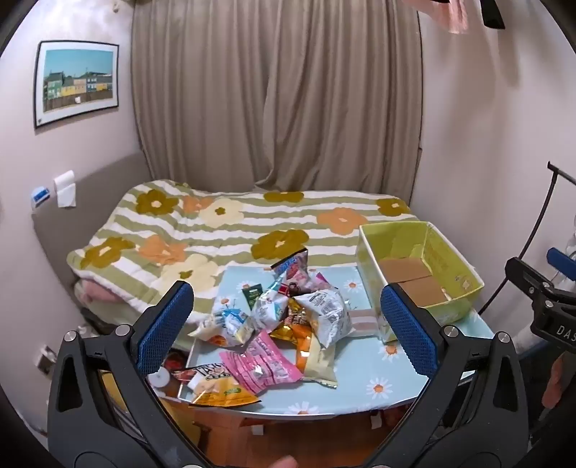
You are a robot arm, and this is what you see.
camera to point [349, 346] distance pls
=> Roughly 41.5 centimetres
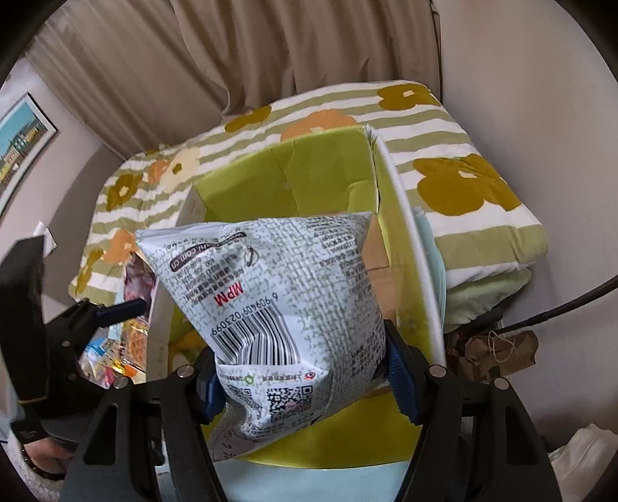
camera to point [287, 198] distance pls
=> Roughly 32.9 centimetres
